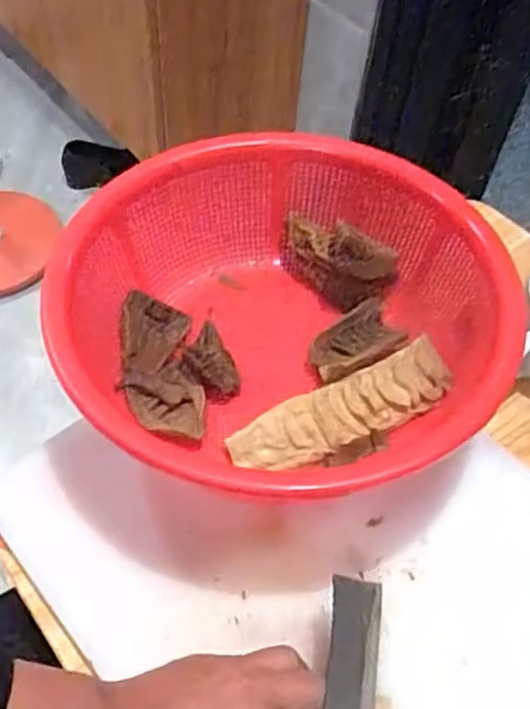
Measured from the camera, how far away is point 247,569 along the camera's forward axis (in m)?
0.488

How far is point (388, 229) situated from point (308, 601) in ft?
0.992

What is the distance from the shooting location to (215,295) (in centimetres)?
60.1

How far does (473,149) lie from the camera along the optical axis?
1.542 metres

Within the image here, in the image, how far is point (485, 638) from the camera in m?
0.454

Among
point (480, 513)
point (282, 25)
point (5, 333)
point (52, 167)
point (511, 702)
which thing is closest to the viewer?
point (511, 702)

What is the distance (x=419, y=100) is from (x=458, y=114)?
96mm

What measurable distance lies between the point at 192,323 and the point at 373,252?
0.160 metres

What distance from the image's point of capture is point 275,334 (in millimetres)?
585

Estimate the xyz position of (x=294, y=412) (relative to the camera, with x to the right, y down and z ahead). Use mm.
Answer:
(22, 43, 514)

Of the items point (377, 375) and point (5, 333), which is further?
point (5, 333)

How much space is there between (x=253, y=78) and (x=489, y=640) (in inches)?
50.94

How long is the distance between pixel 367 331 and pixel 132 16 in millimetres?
1073

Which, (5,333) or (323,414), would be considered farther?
(5,333)

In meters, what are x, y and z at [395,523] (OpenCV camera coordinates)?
(0.092, 0.120, 0.492)

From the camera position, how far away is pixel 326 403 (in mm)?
521

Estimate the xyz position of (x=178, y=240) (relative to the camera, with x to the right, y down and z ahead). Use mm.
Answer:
(-75, -99, 592)

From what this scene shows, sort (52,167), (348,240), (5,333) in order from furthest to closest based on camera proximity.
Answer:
(52,167) → (5,333) → (348,240)

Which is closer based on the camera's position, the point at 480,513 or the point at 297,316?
the point at 480,513

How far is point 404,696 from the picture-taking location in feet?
1.410

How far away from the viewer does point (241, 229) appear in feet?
1.981

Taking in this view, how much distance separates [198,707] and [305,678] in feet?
0.218

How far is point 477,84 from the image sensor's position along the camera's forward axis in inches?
54.50
